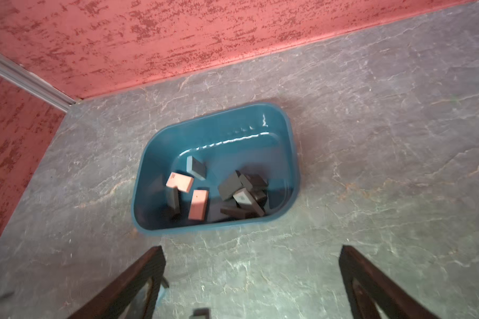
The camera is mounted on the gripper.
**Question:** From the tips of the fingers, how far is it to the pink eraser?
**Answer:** 22 centimeters

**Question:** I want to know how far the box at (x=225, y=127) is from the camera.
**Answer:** 31 centimeters

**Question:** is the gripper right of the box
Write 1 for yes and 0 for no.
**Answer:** 1

